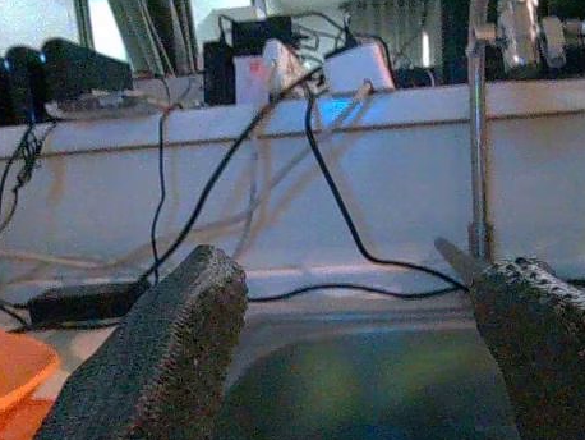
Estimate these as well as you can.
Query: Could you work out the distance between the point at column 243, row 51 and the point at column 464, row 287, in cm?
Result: It's about 40.1 cm.
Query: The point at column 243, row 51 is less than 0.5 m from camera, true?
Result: No
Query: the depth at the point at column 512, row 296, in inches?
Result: Its depth is about 3.5 in.
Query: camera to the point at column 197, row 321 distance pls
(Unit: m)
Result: Close to 0.080 m.
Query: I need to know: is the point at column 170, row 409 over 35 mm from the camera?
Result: Yes
